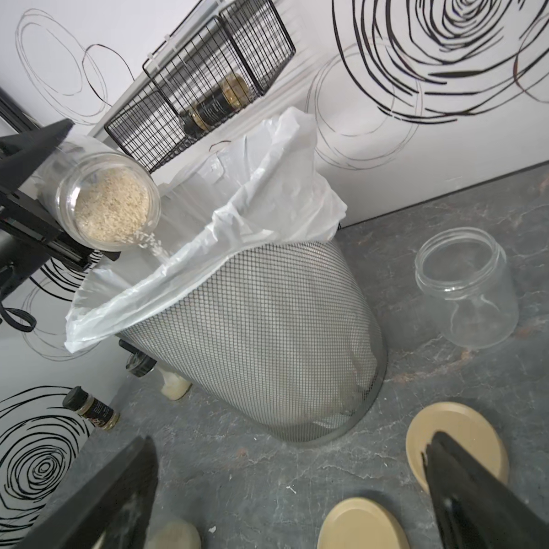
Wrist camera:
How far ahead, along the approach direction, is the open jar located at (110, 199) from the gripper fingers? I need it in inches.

approx. 8.4 in

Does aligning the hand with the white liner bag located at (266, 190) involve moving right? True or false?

false

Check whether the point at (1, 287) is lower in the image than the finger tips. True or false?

false

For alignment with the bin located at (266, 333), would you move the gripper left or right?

left

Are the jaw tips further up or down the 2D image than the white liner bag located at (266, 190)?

down

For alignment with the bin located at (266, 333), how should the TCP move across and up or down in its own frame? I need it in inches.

left by 1.0 in / down by 3.0 in

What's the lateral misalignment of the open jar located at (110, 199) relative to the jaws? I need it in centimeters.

left by 16.8 cm

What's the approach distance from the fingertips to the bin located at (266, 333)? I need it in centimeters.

approx. 15.8 cm

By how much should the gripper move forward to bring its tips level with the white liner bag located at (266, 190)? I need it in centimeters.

approx. 16.7 cm

